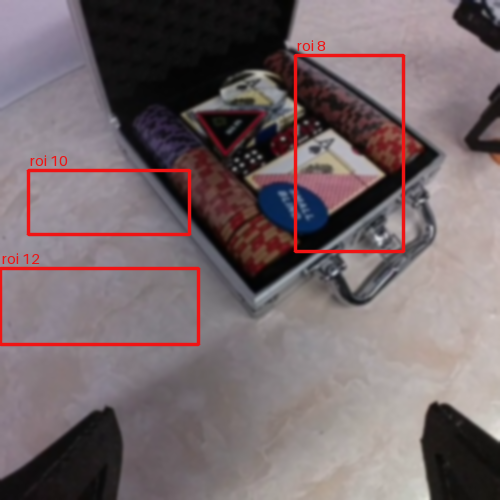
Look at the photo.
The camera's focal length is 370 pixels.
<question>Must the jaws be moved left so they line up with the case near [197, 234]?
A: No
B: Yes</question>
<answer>B</answer>
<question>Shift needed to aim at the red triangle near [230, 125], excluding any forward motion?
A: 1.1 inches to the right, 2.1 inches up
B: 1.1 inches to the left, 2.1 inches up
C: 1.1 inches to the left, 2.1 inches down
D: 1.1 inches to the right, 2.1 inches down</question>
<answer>B</answer>
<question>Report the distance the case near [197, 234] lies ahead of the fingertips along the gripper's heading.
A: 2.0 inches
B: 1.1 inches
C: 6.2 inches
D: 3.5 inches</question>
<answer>C</answer>
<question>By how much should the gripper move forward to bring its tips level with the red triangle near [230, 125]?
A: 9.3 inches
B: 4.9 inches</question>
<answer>A</answer>
